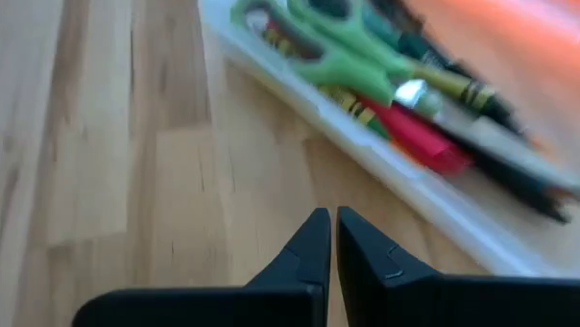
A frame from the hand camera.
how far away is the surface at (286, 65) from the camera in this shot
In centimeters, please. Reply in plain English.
The surface at (286, 65) has a depth from the camera of 17.2 cm.
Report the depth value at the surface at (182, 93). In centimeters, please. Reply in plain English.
Looking through the camera, the surface at (182, 93) is about 18.6 cm away.
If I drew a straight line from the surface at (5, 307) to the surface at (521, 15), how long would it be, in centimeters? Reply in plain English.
The straight-line distance between the surface at (5, 307) and the surface at (521, 15) is 33.4 cm.
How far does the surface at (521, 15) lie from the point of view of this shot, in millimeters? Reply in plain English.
Relative to the camera, the surface at (521, 15) sits at a depth of 211 mm.
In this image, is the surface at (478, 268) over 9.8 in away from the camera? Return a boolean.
False
